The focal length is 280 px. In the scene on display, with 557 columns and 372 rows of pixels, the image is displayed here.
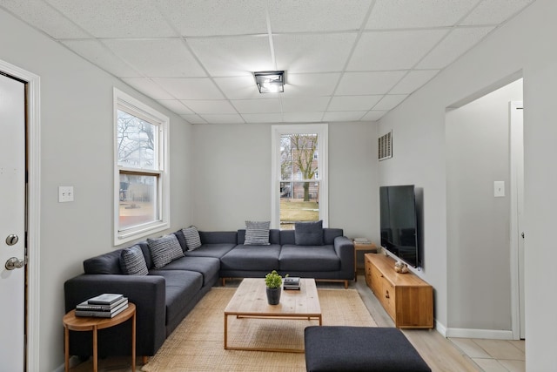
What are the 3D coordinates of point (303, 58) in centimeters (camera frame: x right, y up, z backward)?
(22, 113, -247)

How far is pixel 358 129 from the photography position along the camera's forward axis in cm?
493

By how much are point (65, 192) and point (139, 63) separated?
1289mm

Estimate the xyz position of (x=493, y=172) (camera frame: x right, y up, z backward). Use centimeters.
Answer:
(199, 13, -259)

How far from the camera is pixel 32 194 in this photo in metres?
1.98

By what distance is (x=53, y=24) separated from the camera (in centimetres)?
195

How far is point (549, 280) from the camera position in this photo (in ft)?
5.35

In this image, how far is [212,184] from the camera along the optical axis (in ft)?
16.6

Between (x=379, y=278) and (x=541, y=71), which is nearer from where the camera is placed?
(x=541, y=71)

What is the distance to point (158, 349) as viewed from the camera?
2.43 m

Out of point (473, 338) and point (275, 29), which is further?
point (473, 338)

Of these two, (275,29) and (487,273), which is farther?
(487,273)

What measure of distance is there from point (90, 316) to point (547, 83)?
10.9 feet

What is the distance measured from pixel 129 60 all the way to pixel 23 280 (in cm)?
191

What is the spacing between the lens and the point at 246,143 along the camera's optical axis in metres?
5.04

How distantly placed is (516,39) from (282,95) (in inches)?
88.6

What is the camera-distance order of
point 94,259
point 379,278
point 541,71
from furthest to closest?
point 379,278 → point 94,259 → point 541,71

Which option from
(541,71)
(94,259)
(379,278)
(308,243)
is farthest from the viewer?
(308,243)

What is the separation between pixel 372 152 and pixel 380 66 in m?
2.43

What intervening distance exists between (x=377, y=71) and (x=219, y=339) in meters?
3.00

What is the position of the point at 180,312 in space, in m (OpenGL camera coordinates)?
(-0.97, -1.25, -2.76)

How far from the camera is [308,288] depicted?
9.90ft

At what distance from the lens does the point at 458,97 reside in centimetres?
248
